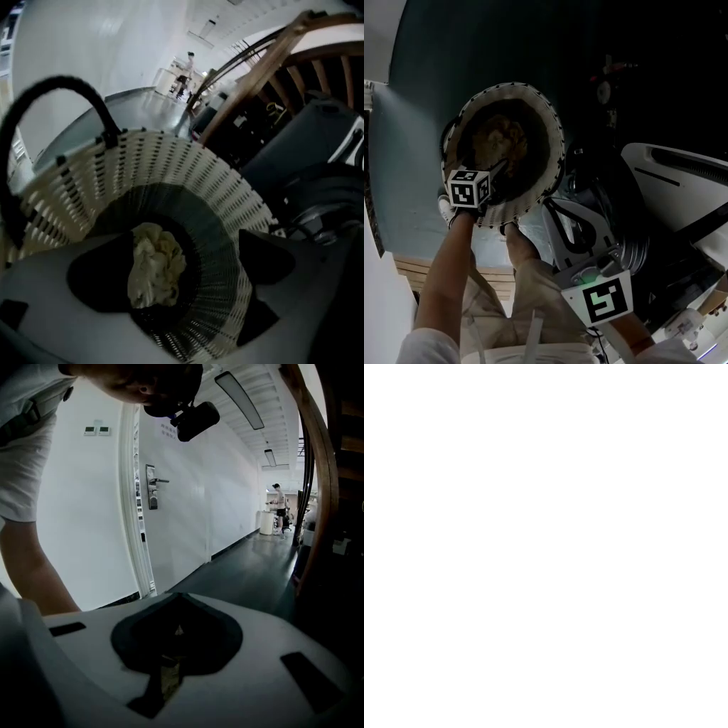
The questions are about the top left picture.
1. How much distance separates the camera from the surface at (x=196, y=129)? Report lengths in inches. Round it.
About 55 in
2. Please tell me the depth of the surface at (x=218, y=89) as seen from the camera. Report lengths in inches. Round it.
About 44 in
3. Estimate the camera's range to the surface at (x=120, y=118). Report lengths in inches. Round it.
About 32 in
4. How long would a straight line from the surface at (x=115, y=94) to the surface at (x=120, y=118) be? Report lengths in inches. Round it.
About 23 in
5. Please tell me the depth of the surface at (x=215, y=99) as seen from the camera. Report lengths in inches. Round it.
About 43 in
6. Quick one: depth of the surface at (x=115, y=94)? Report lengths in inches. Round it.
About 39 in
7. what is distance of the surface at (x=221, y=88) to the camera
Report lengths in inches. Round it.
About 42 in
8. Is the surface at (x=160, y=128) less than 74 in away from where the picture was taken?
Yes
